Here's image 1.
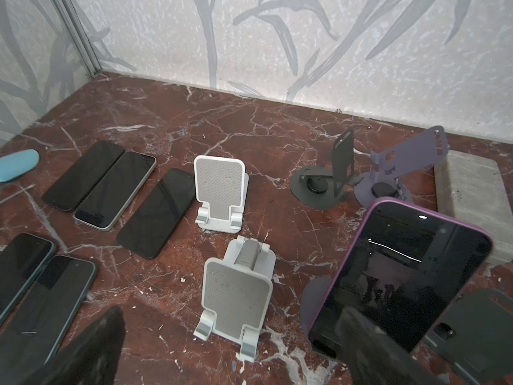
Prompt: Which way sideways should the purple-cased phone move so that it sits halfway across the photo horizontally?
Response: left

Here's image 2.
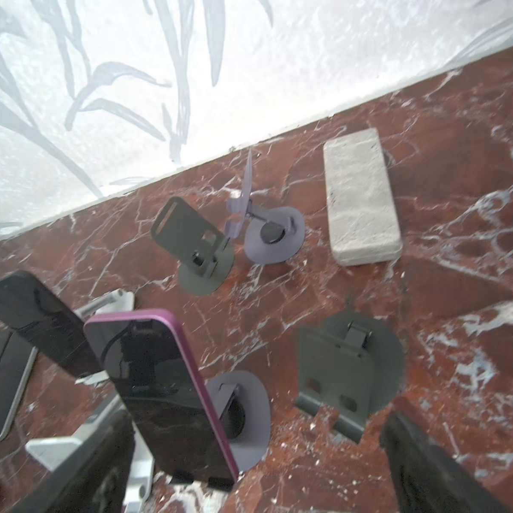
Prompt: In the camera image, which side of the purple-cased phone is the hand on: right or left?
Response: right

